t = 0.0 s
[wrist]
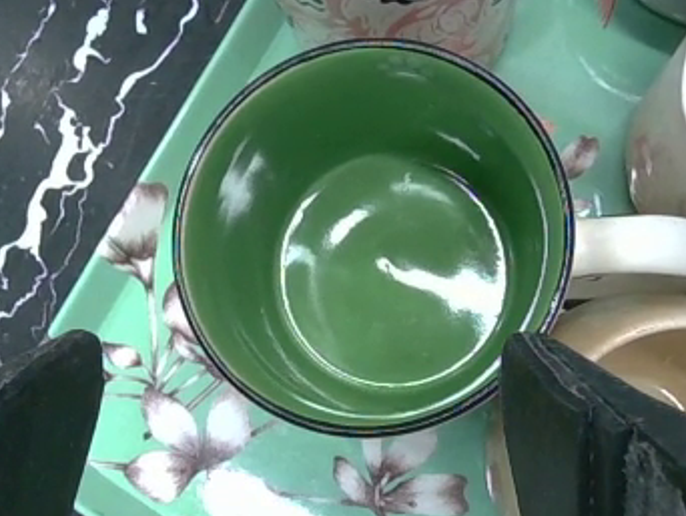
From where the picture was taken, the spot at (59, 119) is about 33.7 cm away.
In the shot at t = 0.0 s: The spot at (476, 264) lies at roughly 29.3 cm from the camera.
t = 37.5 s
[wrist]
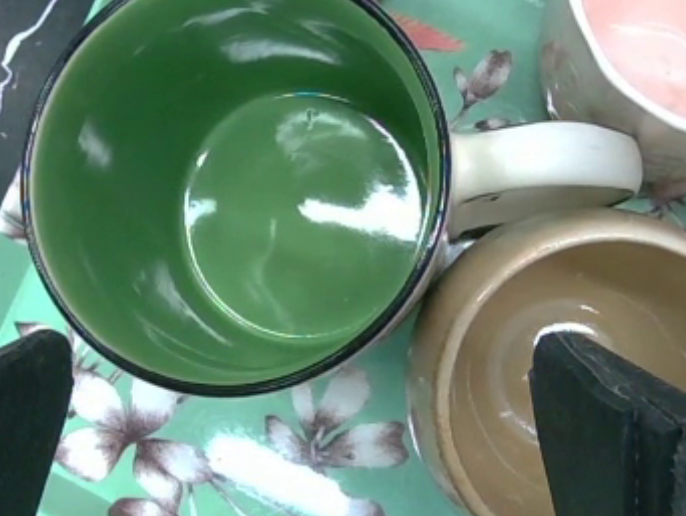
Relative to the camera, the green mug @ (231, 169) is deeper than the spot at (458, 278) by 7.5 cm.
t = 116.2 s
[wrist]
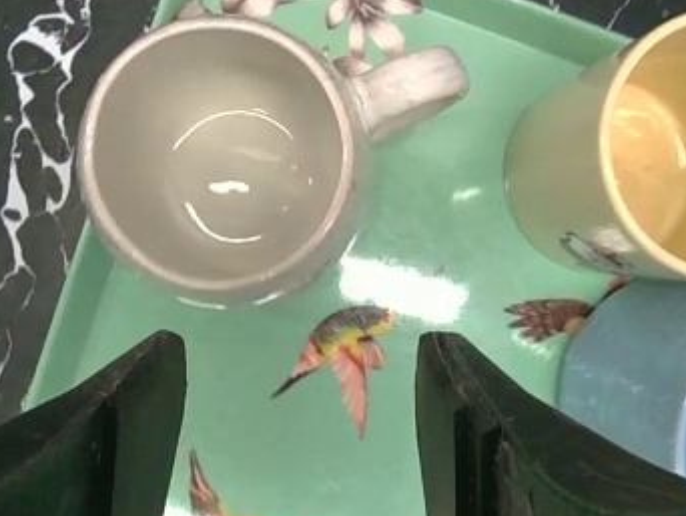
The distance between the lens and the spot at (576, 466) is 8.2 cm.
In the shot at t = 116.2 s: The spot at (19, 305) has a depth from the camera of 31.0 cm.
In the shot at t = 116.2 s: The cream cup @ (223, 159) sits 30.1 cm from the camera.
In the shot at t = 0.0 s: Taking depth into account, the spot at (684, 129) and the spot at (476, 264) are 9.7 cm apart.
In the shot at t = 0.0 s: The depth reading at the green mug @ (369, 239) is 29.8 cm.
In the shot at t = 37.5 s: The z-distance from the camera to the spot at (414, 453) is 28.0 cm.
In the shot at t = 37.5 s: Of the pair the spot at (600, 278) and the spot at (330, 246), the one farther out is the spot at (330, 246).
